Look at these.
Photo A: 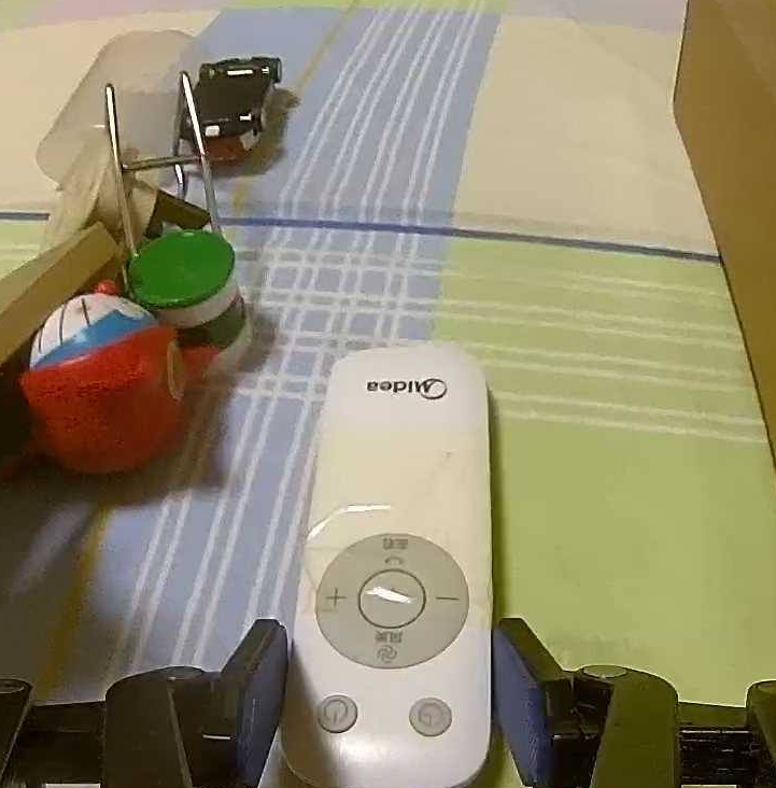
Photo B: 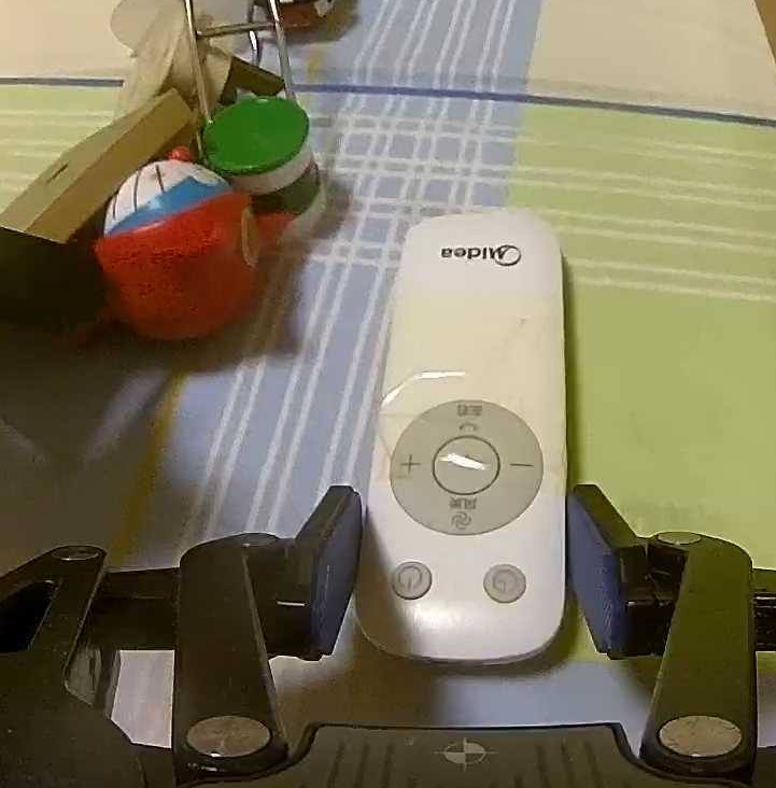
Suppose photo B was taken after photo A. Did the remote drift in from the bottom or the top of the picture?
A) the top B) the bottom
B
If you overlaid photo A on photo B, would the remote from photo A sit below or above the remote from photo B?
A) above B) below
B
